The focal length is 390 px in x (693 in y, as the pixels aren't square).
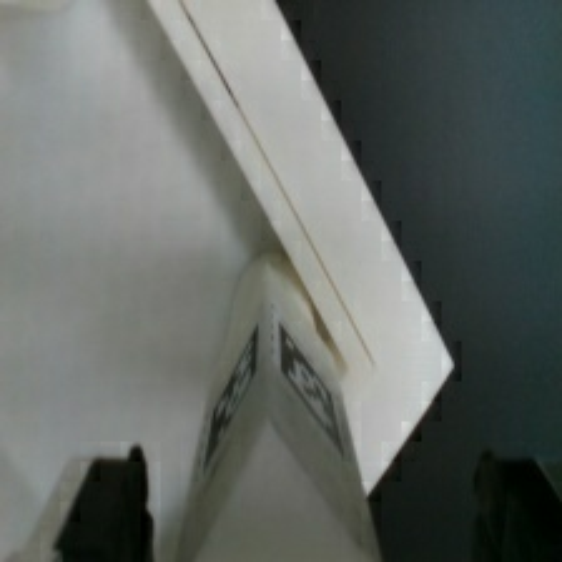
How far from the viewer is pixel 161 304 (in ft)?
0.538

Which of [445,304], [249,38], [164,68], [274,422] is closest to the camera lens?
[274,422]

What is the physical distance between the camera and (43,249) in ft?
0.520

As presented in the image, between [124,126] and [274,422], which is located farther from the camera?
[124,126]

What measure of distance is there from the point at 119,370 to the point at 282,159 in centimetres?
8.9

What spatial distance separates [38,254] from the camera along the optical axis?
0.159 meters

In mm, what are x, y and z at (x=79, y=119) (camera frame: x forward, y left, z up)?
(152, 79, 34)

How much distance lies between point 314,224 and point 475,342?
0.087m

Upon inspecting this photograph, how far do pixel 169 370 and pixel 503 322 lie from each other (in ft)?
0.475

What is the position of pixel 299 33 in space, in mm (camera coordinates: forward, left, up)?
(153, -6, 53)

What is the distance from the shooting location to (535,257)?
0.170 metres

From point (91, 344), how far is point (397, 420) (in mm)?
124

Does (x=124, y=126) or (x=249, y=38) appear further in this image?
(x=124, y=126)

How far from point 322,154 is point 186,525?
7.7 cm

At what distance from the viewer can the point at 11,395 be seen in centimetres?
16.7

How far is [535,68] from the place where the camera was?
159 mm

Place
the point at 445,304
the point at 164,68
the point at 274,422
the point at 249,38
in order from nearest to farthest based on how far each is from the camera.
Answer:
the point at 274,422
the point at 249,38
the point at 164,68
the point at 445,304

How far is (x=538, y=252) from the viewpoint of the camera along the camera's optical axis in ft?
0.558

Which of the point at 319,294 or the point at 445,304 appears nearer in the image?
the point at 319,294

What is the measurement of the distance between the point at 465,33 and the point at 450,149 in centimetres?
2.5

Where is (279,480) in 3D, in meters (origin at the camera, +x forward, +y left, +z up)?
(0.074, 0.001, -0.022)

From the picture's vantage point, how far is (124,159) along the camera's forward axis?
0.155m

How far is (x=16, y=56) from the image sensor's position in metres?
0.148
